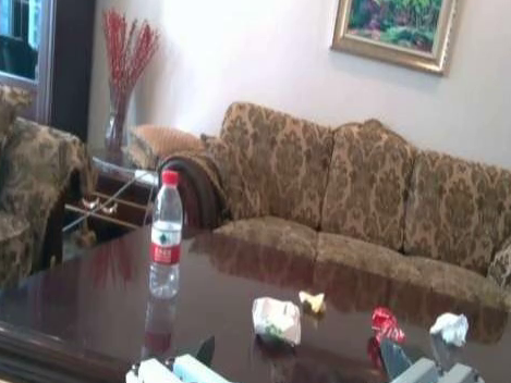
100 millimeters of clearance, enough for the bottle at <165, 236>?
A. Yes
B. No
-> A.
